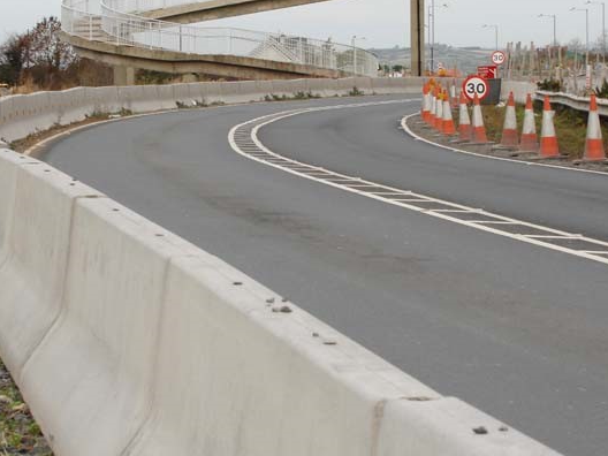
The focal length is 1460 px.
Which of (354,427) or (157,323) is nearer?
(354,427)

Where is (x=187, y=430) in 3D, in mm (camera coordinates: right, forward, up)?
(-385, 4826, -665)

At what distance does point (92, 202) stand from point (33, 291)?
1100 millimetres

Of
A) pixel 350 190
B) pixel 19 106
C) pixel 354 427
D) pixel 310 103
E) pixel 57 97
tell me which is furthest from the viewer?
pixel 310 103

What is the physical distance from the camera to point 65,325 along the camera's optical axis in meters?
7.05

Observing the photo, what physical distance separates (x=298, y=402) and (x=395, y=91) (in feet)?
211

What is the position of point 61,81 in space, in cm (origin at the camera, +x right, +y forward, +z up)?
(-1248, 7510, 756)

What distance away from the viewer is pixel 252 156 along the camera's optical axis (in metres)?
25.3

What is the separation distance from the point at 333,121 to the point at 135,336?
33.8 meters

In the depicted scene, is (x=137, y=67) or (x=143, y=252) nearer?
(x=143, y=252)

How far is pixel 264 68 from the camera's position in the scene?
66231mm

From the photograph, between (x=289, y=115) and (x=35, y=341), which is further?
(x=289, y=115)

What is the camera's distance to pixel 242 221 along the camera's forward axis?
581 inches

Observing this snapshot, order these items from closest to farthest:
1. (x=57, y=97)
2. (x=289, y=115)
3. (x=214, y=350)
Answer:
(x=214, y=350) < (x=57, y=97) < (x=289, y=115)

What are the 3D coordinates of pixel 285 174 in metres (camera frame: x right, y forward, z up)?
(-0.27, 21.16, 0.77)

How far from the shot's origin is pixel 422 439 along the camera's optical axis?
3081 mm

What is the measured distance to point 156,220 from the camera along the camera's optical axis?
582 inches

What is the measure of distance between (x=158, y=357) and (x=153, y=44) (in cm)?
5764

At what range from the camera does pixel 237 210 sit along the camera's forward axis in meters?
15.9

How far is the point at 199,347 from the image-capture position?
4.84 metres

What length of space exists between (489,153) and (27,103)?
10200mm

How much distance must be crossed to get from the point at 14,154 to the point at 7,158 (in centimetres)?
28

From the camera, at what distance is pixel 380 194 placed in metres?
18.0
